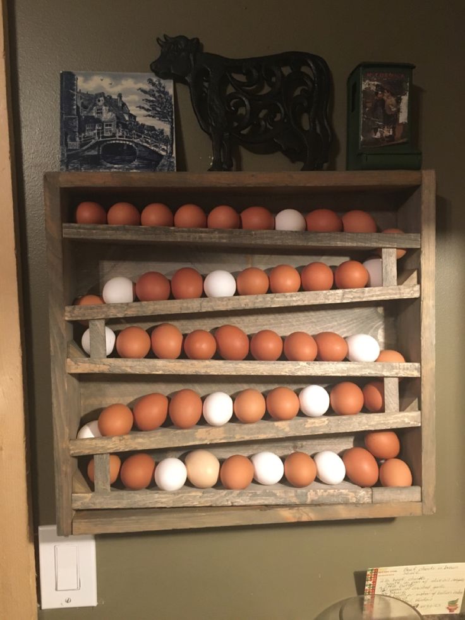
the brown egg @ (185, 408) distance to camera	0.921 metres.
line length the spot at (103, 160) to the brown egg @ (185, 408)	0.351 metres.
the cream colored egg @ (202, 468) depth estimate	0.924 metres.
camera-to-green tin box @ (381, 118) distance	0.934 metres.
point-to-point distance the cream colored egg @ (202, 468)–the light switch plate @ (66, 569)	0.263 metres.
range to the black cow figurine @ (254, 99)	0.966 metres.
